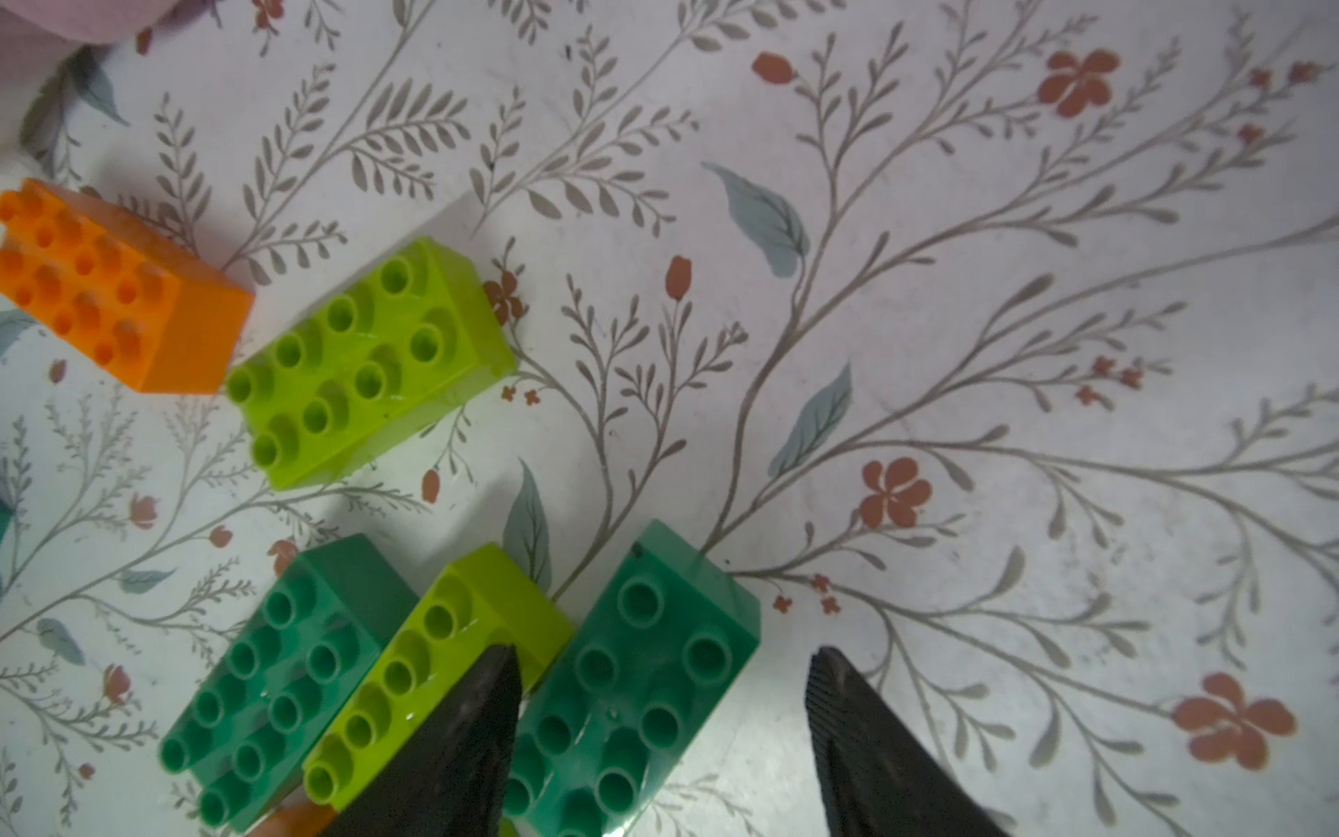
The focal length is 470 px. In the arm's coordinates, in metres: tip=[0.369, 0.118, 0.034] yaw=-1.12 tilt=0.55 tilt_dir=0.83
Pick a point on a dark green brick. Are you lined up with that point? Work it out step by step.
Dark green brick: at (637, 695)
Where the gripper would land: (666, 677)
Error right in the image ≈ -0.006 m
Error up in the image ≈ -0.004 m
Image right, in the arm's axes = (cos(yaw), sin(yaw)) = (cos(-1.12), sin(-1.12)) = (0.436, -0.900)
Image up, in the arm's axes = (-sin(yaw), cos(yaw)) = (0.900, 0.436)
Move = error right · image right + error up · image up = -0.006 · (0.436, -0.900) + (-0.004) · (0.900, 0.436) = (-0.006, 0.004) m
Target = tip + move = (0.369, 0.118) + (-0.006, 0.004) = (0.363, 0.122) m
Length of the move = √((-0.006)² + 0.004²) = 0.007 m
Lined up (within 0.02 m)? 0.007 < 0.02, so yes
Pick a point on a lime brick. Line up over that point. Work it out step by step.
Lime brick: at (450, 636)
Where the gripper would land: (666, 677)
Error right in the image ≈ -0.050 m
Error up in the image ≈ 0.004 m
Image right, in the arm's axes = (cos(yaw), sin(yaw)) = (cos(-1.12), sin(-1.12)) = (0.436, -0.900)
Image up, in the arm's axes = (-sin(yaw), cos(yaw)) = (0.900, 0.436)
Move = error right · image right + error up · image up = -0.050 · (0.436, -0.900) + 0.004 · (0.900, 0.436) = (-0.018, 0.047) m
Target = tip + move = (0.369, 0.118) + (-0.018, 0.047) = (0.351, 0.165) m
Length of the move = √((-0.018)² + 0.047²) = 0.050 m
Already lined up (within 0.02 m)? 0.050 ≥ 0.02, so no
